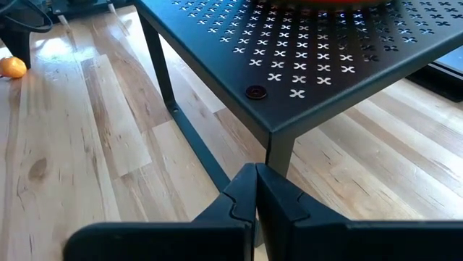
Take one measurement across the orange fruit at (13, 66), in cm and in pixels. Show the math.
Actual size: about 3.3 cm
Opposite edges: (13, 56), (13, 78)
Size in the image = 78 - 56 = 22 px
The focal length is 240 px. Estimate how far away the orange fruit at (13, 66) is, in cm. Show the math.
Distance from the camera = focal length * actual size / size in the image = 240 * 3.3 / 22 = 36.0 cm
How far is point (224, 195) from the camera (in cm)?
7.3
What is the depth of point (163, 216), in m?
0.205
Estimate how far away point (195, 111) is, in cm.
29.9
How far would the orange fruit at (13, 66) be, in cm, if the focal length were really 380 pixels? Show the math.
Distance from the camera = focal length * actual size / size in the image = 380 * 3.3 / 22 = 57.0 cm
